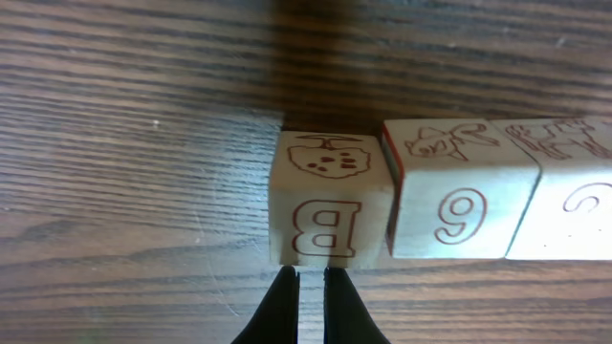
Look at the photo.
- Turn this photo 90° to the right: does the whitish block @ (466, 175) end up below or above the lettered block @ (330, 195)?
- Below
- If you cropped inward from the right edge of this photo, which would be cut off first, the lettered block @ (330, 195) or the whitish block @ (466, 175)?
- The whitish block
